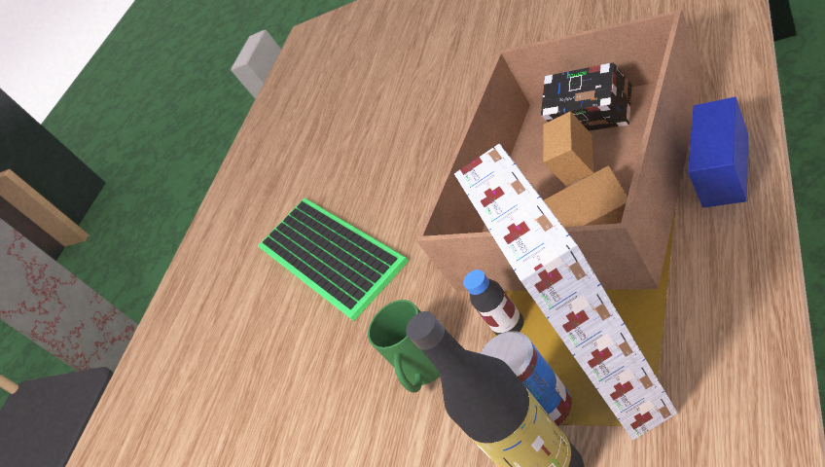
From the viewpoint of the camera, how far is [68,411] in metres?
1.948

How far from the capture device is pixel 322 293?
1.265m

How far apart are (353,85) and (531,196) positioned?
3.544 feet

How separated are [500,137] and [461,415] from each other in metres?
0.617

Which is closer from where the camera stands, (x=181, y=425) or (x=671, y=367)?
(x=671, y=367)

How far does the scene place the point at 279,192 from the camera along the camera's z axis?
1.584 meters

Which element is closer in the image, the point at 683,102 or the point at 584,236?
the point at 584,236

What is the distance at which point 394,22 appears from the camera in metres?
1.824

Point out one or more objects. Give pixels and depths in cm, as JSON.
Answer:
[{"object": "mug", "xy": [405, 351], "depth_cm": 99.1}, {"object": "box", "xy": [589, 96], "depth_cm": 113.2}]

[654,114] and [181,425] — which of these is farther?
[181,425]

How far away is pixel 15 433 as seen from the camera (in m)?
2.012

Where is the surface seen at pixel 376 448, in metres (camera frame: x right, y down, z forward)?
(-0.047, 0.284, 1.012)

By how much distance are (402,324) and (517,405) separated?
1.168 ft

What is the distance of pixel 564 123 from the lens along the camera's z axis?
107.8cm

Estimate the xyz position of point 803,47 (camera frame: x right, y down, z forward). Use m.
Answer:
(1.073, -0.512, 2.099)

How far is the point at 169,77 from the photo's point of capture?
4.675 metres

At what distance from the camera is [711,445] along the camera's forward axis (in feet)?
2.582

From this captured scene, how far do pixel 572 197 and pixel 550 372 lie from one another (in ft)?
0.975
